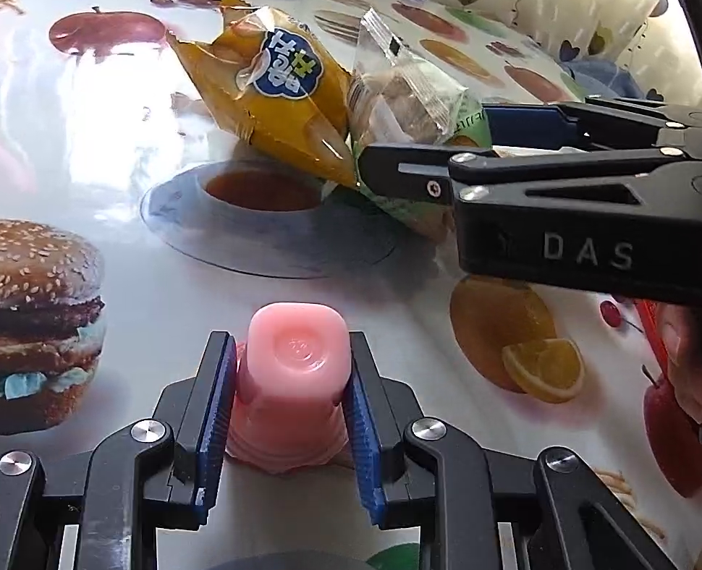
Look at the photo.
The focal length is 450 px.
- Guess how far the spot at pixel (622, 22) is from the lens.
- 64.3 cm
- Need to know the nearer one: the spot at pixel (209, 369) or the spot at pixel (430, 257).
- The spot at pixel (209, 369)
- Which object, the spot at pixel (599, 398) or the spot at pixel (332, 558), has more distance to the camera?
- The spot at pixel (599, 398)
